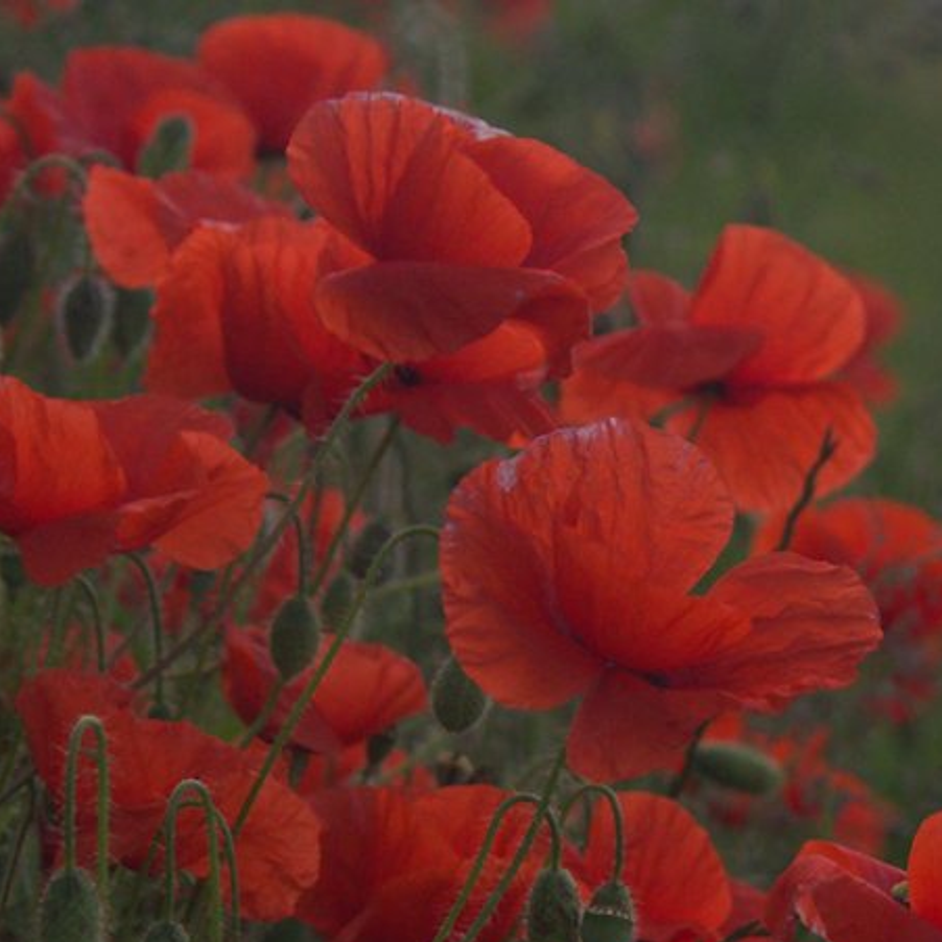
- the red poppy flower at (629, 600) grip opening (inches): 2.8
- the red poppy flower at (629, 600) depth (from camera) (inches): 25.4
